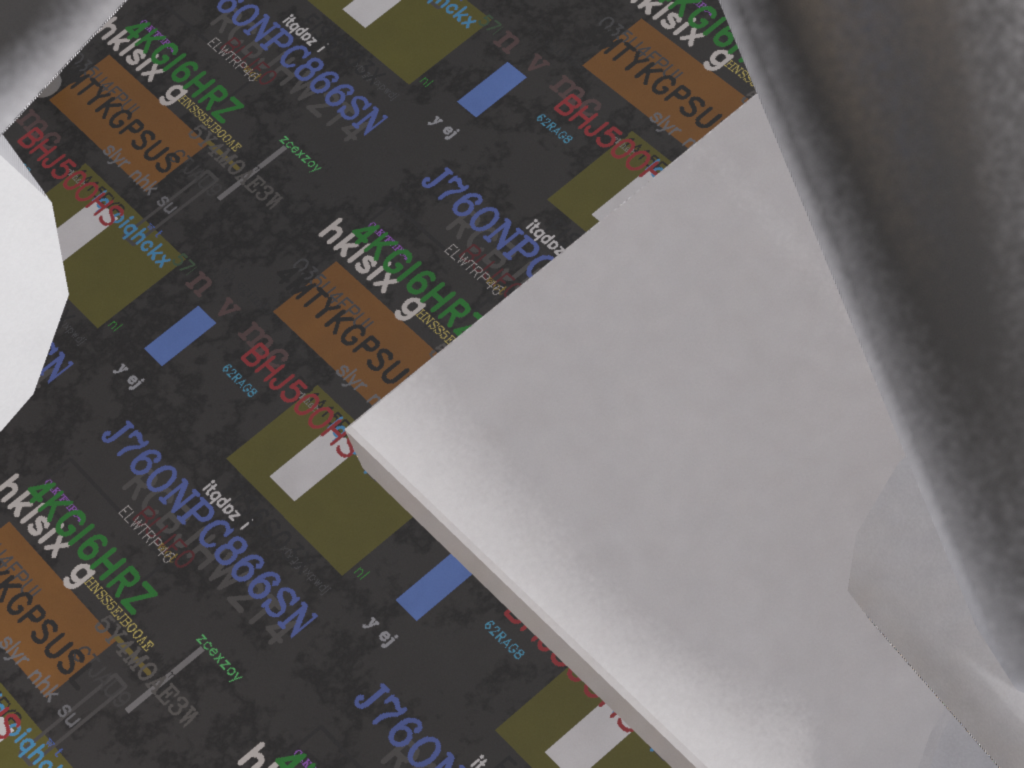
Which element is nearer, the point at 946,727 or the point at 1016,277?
the point at 1016,277

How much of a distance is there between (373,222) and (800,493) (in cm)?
126.4

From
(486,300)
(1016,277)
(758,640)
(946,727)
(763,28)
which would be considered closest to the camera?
(763,28)

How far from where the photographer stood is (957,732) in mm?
768

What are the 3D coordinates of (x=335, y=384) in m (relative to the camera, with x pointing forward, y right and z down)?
(2.023, -0.131, 0.000)

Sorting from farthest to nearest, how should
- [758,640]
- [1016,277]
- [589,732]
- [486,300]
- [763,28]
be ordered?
[486,300], [589,732], [758,640], [1016,277], [763,28]

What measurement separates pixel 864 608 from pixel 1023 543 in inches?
5.61

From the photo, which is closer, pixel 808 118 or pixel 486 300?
pixel 808 118

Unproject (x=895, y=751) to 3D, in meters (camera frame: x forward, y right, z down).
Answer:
(0.807, 0.114, 0.109)

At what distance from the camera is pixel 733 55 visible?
2120 mm

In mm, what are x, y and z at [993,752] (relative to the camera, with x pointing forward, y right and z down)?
(648, 114, 88)

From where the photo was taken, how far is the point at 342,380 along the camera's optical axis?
6.640 feet

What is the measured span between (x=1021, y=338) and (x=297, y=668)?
4.810 feet

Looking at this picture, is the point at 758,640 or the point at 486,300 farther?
the point at 486,300

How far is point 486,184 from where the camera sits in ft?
6.885

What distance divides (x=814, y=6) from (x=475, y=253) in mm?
1676

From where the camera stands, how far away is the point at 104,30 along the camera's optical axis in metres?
2.272

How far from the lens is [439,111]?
2.149m

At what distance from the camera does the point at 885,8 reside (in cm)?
38.6

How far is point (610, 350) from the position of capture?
0.907 metres

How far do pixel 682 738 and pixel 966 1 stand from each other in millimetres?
470

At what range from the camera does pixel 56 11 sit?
0.389 meters
